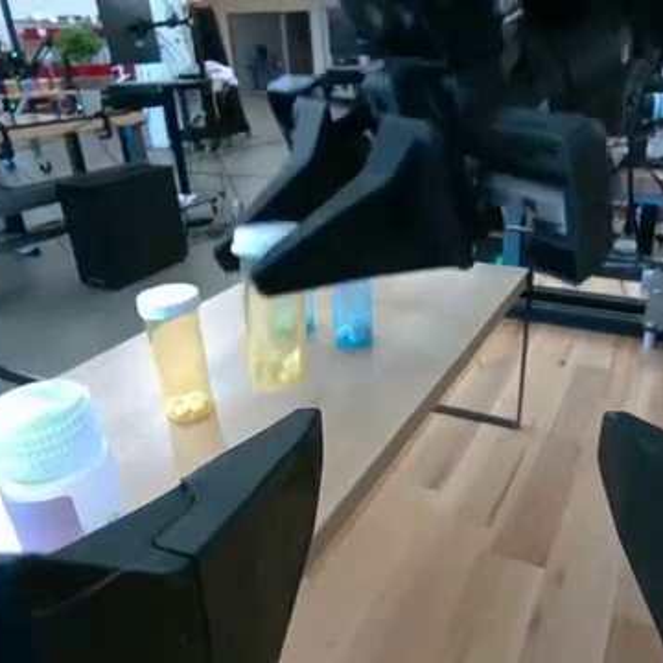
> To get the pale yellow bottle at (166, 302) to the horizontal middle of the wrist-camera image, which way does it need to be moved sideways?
right
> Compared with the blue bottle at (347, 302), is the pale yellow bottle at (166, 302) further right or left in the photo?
left
